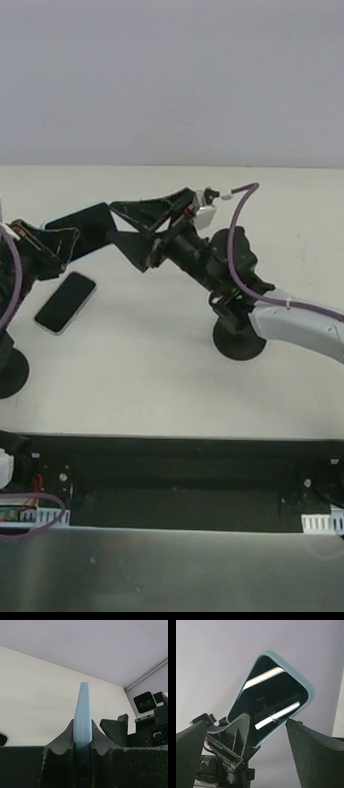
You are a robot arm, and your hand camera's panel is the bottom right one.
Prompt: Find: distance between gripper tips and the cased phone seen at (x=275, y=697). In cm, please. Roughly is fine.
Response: about 4 cm

